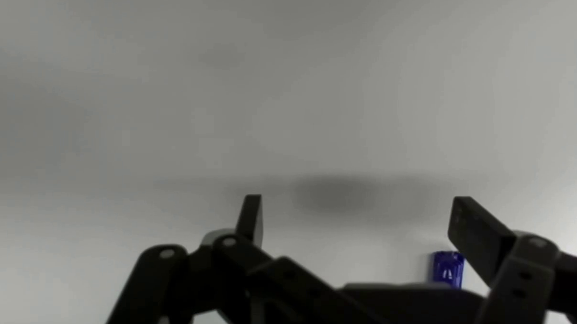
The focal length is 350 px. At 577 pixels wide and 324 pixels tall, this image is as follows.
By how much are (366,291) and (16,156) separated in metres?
0.189

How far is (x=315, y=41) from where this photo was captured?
0.573 ft

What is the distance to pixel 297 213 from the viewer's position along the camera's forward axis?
20.7 centimetres

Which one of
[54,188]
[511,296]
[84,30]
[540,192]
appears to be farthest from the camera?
[540,192]

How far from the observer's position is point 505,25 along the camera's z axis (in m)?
0.178

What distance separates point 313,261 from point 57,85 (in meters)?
0.169

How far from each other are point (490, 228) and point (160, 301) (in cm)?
11.4

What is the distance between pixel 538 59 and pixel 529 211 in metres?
0.094

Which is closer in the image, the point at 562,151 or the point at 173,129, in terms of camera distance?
the point at 173,129

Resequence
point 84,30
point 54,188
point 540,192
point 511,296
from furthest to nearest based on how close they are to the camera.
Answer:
point 540,192 → point 54,188 → point 84,30 → point 511,296

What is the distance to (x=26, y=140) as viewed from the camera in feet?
0.597

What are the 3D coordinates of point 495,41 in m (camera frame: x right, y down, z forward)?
(0.107, -0.062, 0.181)

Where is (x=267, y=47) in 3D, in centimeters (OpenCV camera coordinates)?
(-1.0, -5.7, 17.4)

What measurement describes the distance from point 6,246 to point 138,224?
0.076 m

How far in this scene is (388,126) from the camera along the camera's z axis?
7.58 inches

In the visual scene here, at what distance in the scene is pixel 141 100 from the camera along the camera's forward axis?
179 mm

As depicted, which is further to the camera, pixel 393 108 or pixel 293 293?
pixel 393 108

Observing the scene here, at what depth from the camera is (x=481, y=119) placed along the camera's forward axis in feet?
0.641

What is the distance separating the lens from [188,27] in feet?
0.553

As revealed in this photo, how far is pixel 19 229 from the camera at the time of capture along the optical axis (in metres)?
0.198

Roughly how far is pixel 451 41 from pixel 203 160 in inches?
5.66

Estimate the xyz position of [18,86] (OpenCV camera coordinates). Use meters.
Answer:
(-0.131, -0.037, 0.173)

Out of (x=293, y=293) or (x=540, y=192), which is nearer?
(x=293, y=293)
